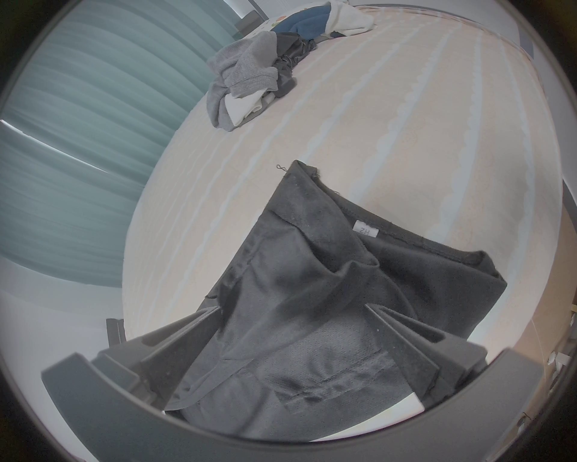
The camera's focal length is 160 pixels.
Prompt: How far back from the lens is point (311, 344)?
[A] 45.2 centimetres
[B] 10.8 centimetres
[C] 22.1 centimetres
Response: B

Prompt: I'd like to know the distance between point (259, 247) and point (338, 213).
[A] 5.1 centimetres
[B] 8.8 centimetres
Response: B

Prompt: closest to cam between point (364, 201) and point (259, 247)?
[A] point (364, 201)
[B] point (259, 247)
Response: A

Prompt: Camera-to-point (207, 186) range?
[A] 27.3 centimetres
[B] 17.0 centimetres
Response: A

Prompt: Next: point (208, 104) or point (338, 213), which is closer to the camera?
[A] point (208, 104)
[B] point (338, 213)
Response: B

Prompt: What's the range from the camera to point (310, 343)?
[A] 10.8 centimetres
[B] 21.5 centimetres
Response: A

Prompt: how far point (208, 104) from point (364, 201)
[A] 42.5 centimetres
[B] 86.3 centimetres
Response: A

